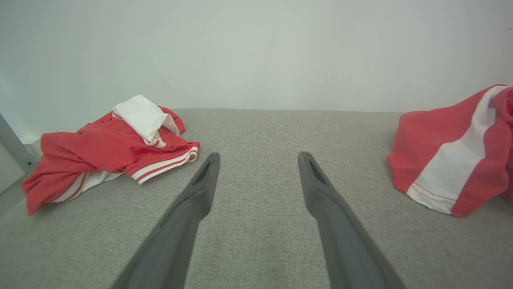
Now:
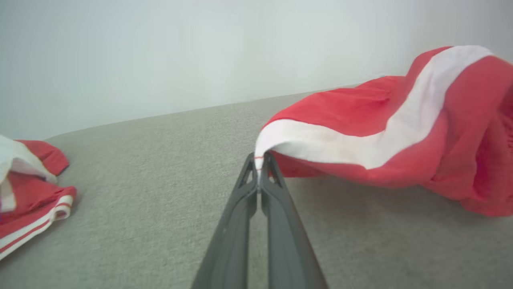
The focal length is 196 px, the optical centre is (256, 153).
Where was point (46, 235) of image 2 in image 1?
[179, 169]
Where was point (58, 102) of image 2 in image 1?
[165, 84]
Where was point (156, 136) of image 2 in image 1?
[247, 123]
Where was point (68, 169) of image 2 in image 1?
[185, 132]
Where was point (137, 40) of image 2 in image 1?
[237, 47]
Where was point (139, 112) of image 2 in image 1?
[221, 103]
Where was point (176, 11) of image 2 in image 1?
[273, 28]
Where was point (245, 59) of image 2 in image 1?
[319, 74]
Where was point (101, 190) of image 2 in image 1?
[213, 149]
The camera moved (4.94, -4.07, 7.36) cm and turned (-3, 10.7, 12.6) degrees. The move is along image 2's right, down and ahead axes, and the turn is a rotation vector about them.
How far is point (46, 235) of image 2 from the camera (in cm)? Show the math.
Same point in image 1: (179, 169)
Lens distortion: too large to triangulate
Estimated depth ≈ 17.1 cm
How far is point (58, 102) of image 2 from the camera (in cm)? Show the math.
Same point in image 1: (165, 84)
Lens distortion: too large to triangulate
Estimated depth ≈ 45.8 cm
